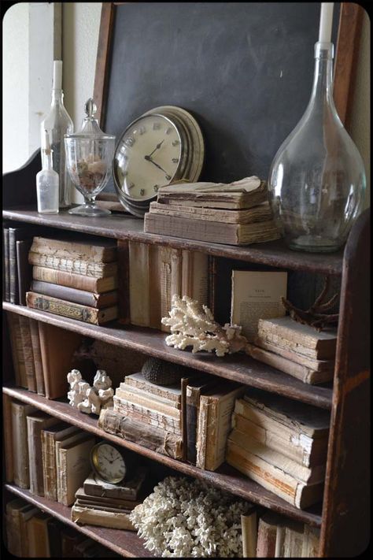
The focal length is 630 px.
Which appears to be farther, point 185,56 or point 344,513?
point 185,56

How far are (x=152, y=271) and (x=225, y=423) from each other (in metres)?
0.45

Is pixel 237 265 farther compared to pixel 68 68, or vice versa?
pixel 68 68

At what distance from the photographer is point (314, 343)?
1329 mm

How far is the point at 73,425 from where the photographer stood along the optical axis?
204 centimetres

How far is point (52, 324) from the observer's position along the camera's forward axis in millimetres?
1831

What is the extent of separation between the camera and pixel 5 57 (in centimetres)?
246

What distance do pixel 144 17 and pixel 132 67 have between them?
15 cm

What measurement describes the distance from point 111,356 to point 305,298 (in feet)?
2.30

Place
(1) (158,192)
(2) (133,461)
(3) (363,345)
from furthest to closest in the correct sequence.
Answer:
(2) (133,461) → (1) (158,192) → (3) (363,345)

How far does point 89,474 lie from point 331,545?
2.93ft

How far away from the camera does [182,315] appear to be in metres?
1.57

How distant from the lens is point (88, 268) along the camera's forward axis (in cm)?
176

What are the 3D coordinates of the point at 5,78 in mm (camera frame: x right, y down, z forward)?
(-712, -791, 2465)

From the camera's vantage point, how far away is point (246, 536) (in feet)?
5.14

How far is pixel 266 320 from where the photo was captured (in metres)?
1.47

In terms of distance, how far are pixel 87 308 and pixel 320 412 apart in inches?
27.4

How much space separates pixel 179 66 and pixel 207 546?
1.32 metres

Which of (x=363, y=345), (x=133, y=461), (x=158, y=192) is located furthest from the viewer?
(x=133, y=461)

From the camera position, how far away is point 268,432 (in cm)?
148

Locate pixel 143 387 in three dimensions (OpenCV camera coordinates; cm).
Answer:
(-12, 29, 171)

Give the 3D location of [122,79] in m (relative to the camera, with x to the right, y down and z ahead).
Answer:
(-0.20, -0.63, 1.97)

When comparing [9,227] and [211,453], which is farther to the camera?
[9,227]
